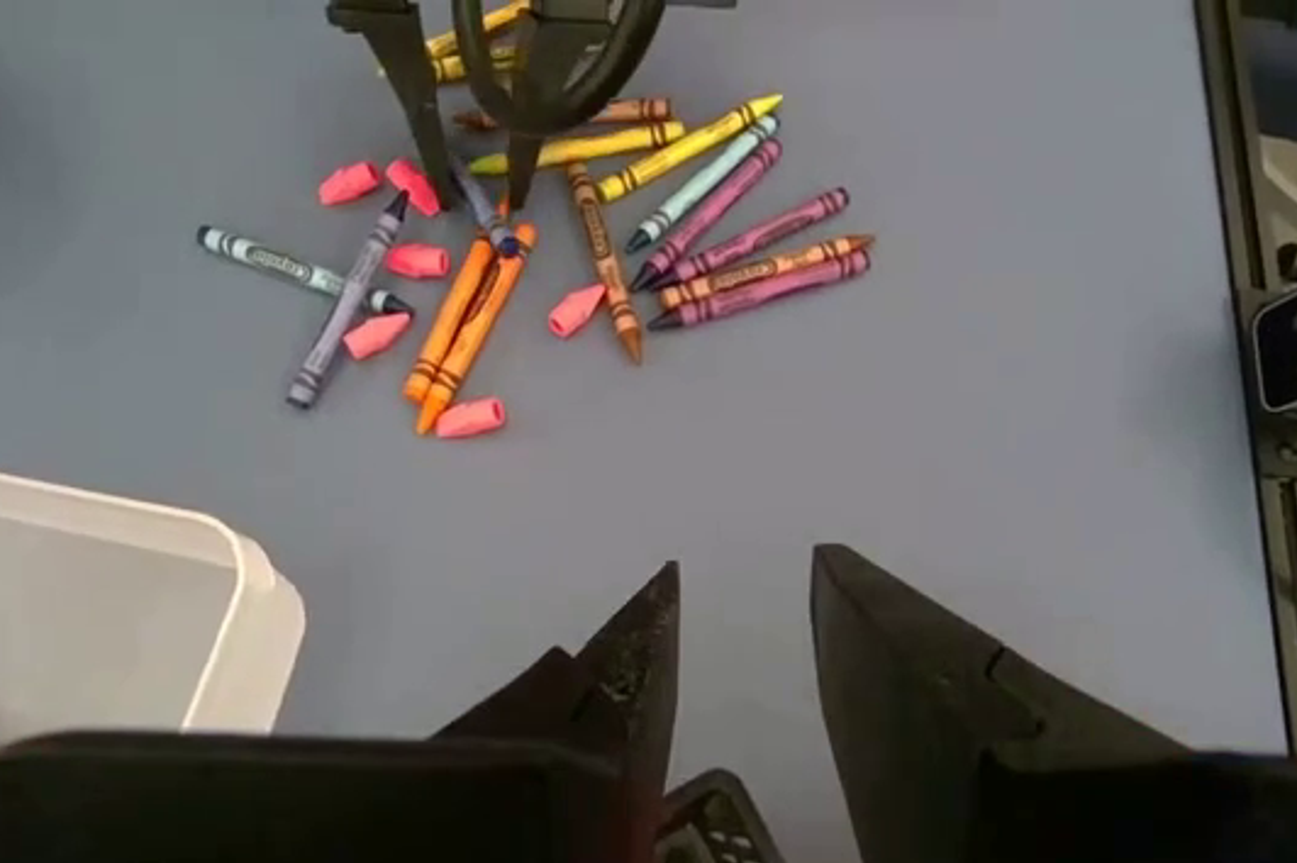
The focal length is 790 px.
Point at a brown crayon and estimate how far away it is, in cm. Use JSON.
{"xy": [627, 325], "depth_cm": 29.8}
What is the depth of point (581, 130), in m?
0.334
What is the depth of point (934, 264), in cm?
32.1
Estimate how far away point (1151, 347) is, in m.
0.314
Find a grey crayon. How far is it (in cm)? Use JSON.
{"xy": [308, 386], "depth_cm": 28.7}
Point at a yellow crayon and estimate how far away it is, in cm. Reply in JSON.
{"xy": [703, 137], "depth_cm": 32.7}
